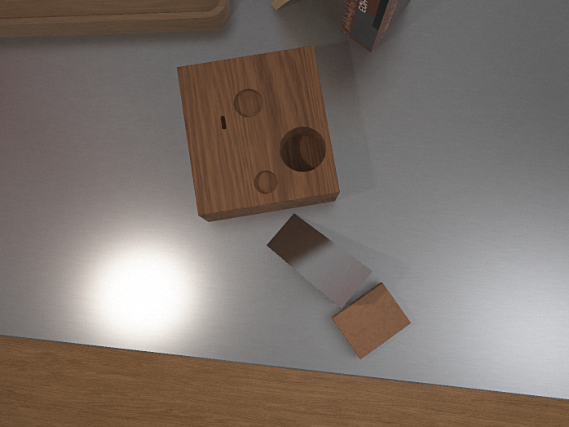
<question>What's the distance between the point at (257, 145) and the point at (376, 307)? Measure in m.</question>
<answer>0.192 m</answer>
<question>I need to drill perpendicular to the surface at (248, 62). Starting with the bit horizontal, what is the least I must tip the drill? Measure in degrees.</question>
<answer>90°</answer>
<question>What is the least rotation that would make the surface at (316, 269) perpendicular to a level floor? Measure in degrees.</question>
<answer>57°</answer>
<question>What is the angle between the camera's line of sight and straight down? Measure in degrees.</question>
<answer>7°</answer>
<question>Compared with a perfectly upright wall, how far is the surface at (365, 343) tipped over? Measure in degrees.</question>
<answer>90°</answer>
